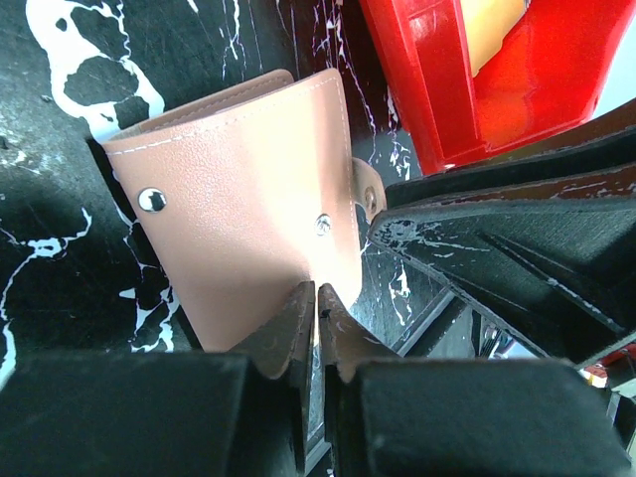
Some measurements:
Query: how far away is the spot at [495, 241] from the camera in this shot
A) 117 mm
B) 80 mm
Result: A
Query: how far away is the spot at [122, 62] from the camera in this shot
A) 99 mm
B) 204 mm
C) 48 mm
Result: A
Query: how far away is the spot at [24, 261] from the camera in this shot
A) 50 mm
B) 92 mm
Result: B
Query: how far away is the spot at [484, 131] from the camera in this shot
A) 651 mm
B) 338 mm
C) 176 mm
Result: C
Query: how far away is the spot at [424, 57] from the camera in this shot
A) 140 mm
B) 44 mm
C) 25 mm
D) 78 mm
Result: A
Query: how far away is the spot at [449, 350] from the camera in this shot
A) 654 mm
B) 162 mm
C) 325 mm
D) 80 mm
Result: C
